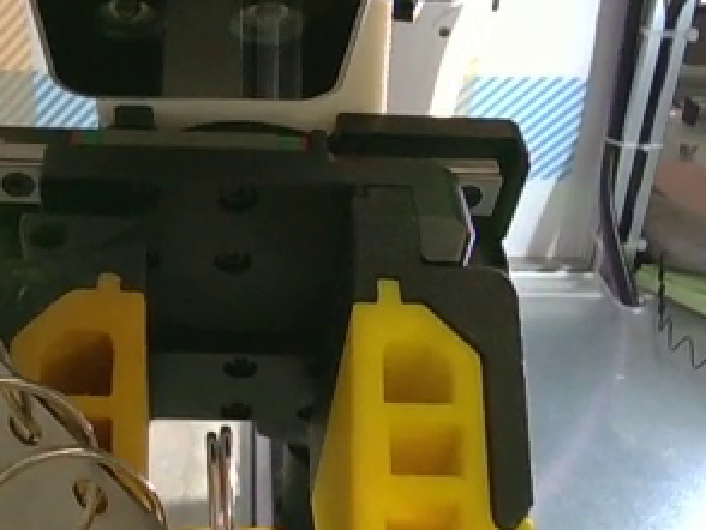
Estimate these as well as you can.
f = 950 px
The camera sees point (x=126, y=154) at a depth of 15.6 centimeters.
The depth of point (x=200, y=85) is 14.0 centimeters.
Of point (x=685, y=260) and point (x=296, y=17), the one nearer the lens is point (x=296, y=17).
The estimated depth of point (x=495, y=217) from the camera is 17.7 centimeters.
